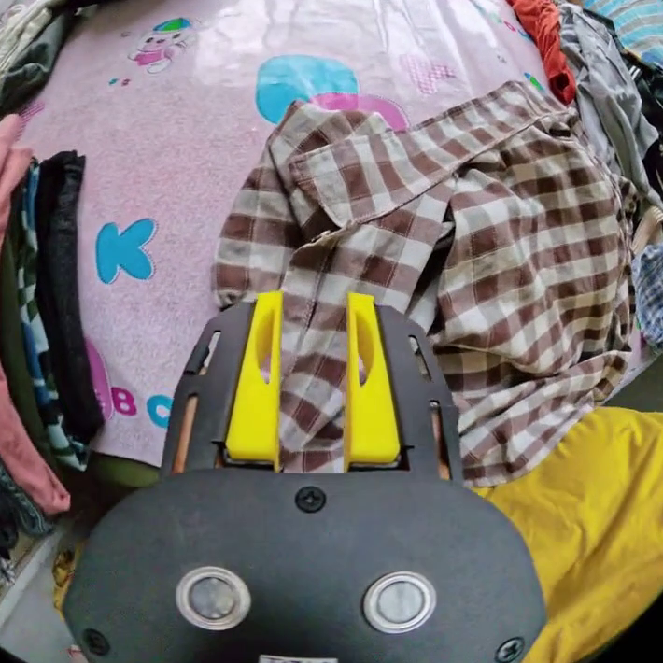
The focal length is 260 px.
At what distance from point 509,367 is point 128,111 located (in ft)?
1.99

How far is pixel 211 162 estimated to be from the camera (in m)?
0.24

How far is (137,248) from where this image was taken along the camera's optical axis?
23.5cm

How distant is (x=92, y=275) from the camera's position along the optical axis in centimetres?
22.8

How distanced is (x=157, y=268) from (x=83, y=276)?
0.11 m

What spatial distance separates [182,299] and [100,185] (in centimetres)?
19.4

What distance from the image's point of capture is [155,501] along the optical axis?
1.71 inches

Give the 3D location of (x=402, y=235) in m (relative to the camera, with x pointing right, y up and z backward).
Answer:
(0.071, 0.092, -0.243)

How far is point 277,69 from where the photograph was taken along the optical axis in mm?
222

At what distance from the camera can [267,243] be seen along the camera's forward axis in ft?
0.80

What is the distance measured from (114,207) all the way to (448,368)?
0.44 m

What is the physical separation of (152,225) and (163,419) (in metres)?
0.23

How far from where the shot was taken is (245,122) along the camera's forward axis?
0.764ft

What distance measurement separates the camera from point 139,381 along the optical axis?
25.8 cm

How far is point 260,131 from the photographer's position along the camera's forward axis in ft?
0.78

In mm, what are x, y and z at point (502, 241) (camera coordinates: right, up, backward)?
(193, 93, -248)

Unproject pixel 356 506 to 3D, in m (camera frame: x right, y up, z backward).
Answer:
(0.006, -0.038, -0.050)

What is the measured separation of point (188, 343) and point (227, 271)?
0.311 feet
